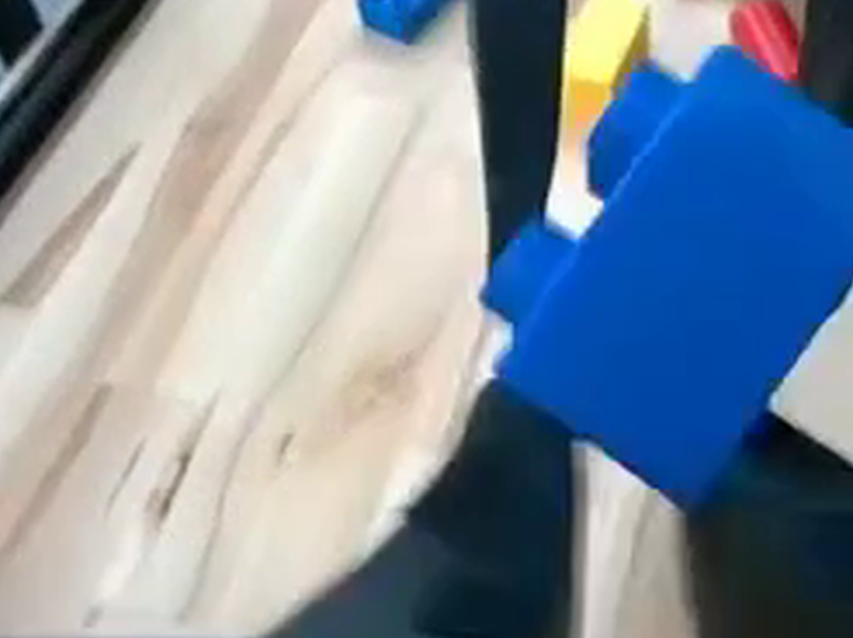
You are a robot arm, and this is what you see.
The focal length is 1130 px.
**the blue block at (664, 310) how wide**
Roughly 19 millimetres.

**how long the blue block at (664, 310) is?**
32 millimetres.

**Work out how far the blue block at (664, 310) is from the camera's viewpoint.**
That's 89 millimetres.

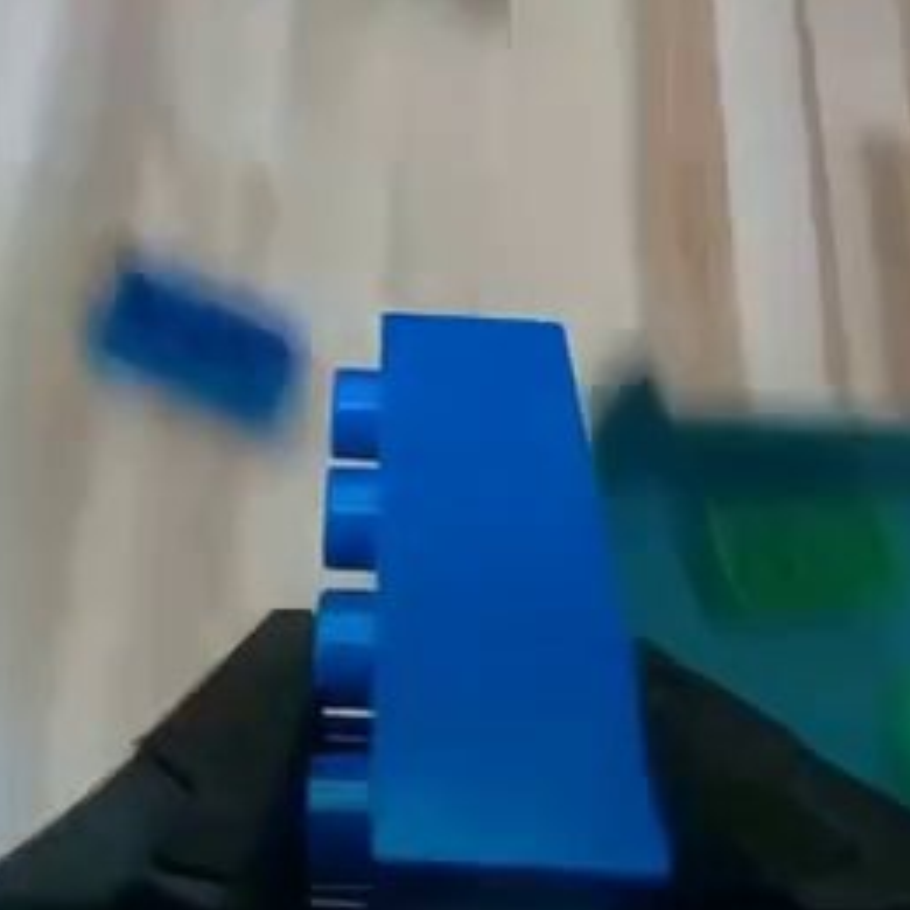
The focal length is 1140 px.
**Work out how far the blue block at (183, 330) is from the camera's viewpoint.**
That's 351 millimetres.

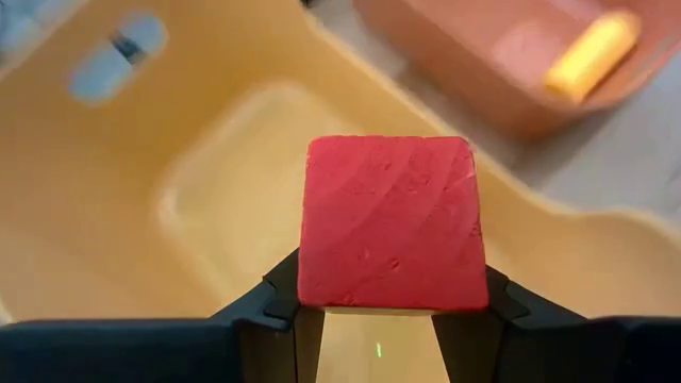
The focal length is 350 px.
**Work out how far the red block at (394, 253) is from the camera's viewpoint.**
That's 66 millimetres.

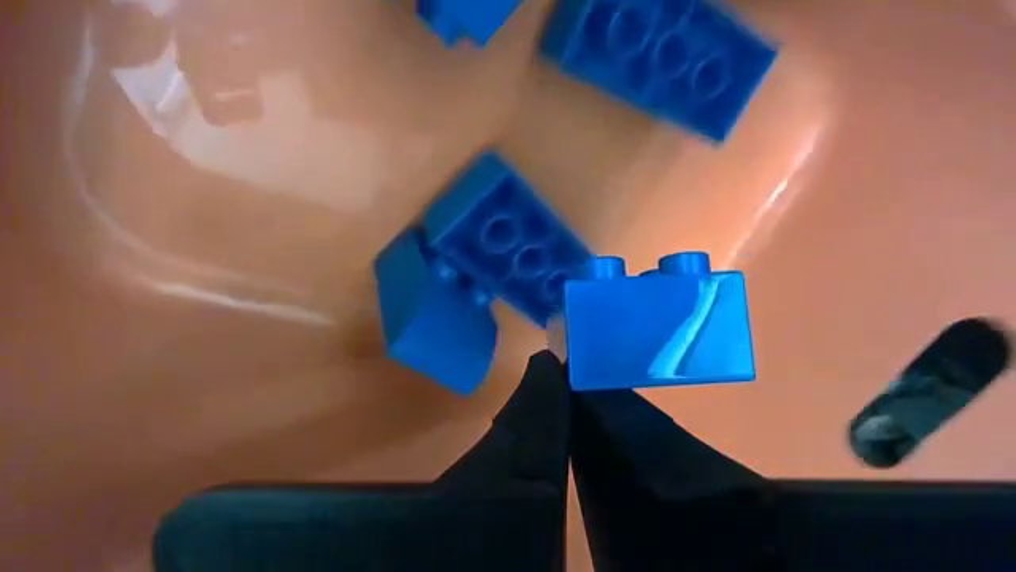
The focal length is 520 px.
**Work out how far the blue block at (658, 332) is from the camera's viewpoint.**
That's 90 millimetres.

